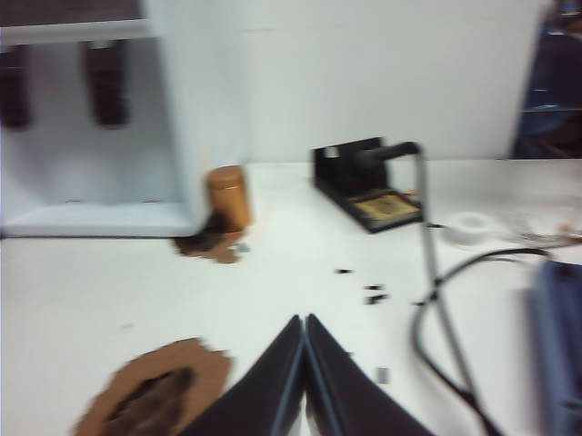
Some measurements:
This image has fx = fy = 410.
please estimate depth for pixel (397,49)
Answer:
about 629 mm
What's the depth to pixel (535,308)?
Answer:
about 359 mm
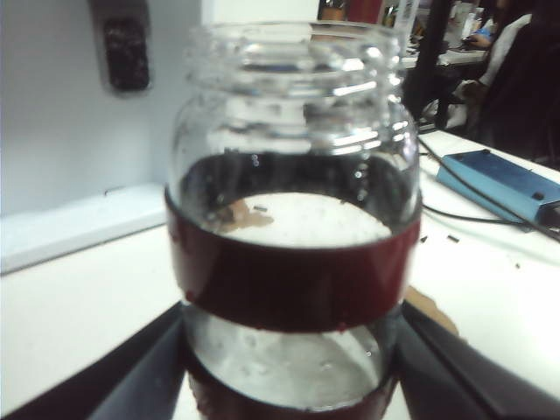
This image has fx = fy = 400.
please estimate depth for pixel (351,389)
Answer:
about 90 mm
What's the depth to pixel (437,181)?
Answer:
about 568 mm
